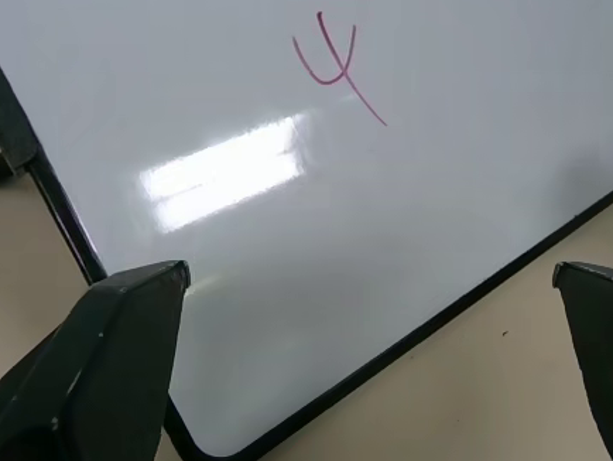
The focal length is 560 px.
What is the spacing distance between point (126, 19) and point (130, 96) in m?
0.02

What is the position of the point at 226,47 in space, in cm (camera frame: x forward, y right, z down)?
(18.0, -2.5, -5.9)

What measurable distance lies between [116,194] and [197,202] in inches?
0.90

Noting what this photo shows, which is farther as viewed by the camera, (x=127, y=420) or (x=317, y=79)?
(x=317, y=79)

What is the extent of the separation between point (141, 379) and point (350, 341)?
10.8 centimetres

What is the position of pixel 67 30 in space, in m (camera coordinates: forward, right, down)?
(0.162, -0.068, -0.057)

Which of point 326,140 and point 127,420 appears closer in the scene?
point 127,420

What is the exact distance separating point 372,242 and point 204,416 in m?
0.08

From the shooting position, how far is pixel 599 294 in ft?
0.29

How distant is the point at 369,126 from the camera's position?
0.20 m

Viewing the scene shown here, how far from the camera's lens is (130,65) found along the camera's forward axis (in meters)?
0.17

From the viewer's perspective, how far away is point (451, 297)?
7.75 inches

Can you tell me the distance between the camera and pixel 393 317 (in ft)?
0.61

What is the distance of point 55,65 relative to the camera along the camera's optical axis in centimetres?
15.8

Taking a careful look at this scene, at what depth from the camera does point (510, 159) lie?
0.22 m

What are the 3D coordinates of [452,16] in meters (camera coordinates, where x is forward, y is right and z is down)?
(0.218, 0.058, -0.085)

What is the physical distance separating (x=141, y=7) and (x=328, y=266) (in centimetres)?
9.8

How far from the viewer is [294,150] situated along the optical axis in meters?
0.18

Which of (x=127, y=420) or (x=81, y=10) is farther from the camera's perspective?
(x=81, y=10)

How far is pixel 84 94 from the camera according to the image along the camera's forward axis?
0.526 feet

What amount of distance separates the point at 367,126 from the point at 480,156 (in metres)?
0.05

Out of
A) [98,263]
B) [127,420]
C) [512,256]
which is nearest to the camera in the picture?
[127,420]

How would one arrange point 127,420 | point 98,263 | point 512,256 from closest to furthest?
point 127,420, point 98,263, point 512,256
